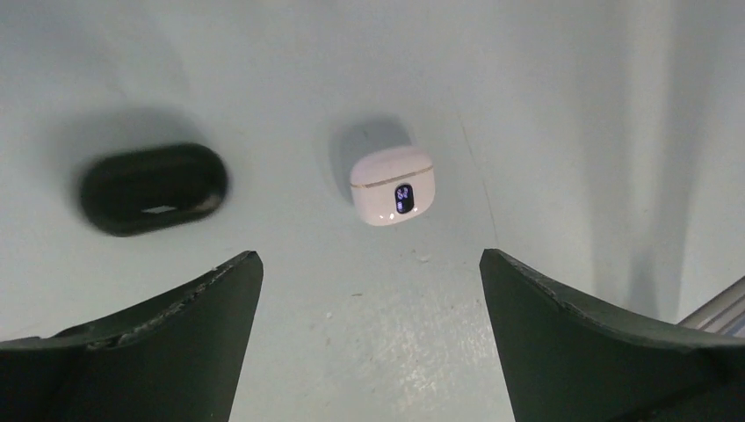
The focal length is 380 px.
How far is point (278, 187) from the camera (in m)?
0.217
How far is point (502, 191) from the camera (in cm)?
28.7
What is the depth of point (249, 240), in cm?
21.7
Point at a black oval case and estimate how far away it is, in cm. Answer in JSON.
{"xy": [151, 189], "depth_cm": 17.2}
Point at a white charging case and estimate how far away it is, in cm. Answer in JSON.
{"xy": [392, 178], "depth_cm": 22.3}
